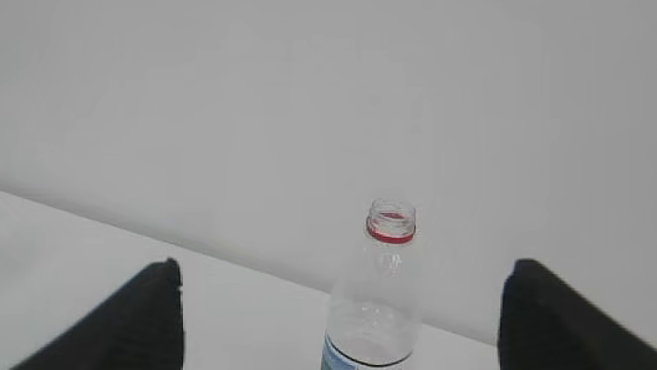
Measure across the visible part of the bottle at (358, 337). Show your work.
Actual size ≈ 6.0 cm
Edges: (325, 333), (415, 346)
Apparent size = √((415 - 325)² + (346 - 333)²) = 91 px
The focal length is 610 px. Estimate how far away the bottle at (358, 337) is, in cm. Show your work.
Depth = focal length × actual size / apparent size = 610 × 6.0 / 91 = 40.2 cm
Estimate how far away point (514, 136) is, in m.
0.53
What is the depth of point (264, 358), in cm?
54.4
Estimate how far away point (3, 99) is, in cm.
70.4
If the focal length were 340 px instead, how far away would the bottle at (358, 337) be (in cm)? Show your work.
Depth = focal length × actual size / apparent size = 340 × 6.0 / 91 = 22.4 cm
